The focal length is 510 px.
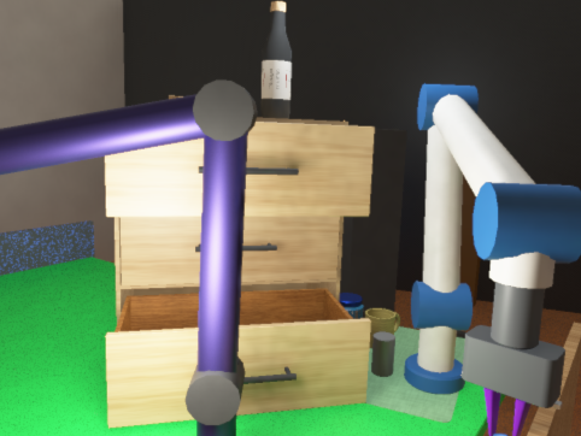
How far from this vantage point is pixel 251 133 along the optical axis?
0.83 metres

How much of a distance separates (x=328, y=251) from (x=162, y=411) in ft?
1.46

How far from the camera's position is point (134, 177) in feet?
2.64

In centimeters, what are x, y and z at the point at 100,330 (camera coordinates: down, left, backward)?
(26.8, 45.0, -123.2)

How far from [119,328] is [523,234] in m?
0.68

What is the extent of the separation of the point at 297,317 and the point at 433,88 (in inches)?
22.42

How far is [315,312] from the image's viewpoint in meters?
1.15

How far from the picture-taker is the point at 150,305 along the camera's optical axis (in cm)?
107.5

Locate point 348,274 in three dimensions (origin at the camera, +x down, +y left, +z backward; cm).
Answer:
(24.4, -25.5, -220.2)

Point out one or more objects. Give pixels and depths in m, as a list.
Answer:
- cylinder [382,354]: 1.020 m
- bottle [276,66]: 1.025 m

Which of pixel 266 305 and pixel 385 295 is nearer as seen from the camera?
pixel 266 305

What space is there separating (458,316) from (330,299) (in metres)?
0.27

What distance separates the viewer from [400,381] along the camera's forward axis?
101.4cm

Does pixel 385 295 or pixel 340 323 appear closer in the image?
pixel 340 323

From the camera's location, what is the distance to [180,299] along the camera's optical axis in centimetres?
108.5

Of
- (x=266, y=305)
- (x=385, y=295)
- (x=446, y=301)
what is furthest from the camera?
(x=385, y=295)

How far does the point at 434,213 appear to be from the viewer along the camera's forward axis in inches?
38.40

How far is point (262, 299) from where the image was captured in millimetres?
1122
